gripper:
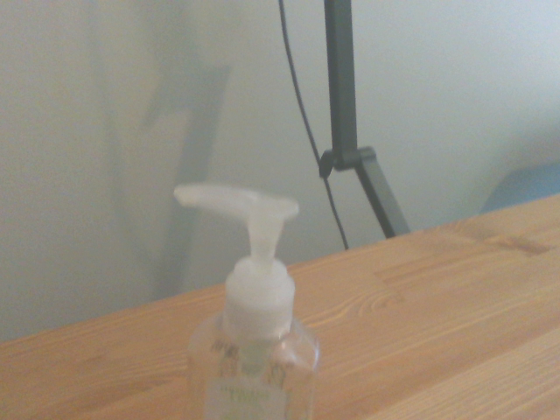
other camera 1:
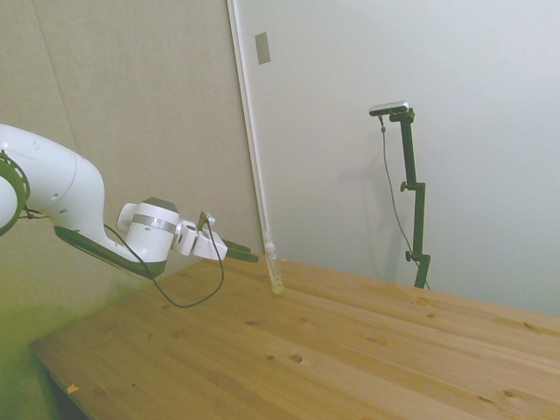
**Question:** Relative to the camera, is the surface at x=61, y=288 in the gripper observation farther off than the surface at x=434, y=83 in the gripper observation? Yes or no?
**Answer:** No

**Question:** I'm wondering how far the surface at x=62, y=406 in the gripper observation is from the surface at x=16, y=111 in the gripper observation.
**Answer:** 0.360 m

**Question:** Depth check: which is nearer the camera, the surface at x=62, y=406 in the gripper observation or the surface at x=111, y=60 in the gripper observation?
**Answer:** The surface at x=62, y=406 in the gripper observation

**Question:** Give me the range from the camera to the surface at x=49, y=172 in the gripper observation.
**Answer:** 0.616 m

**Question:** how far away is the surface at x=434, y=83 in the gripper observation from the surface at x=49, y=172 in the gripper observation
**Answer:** 0.594 m

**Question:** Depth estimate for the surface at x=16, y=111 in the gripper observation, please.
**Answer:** 0.570 m

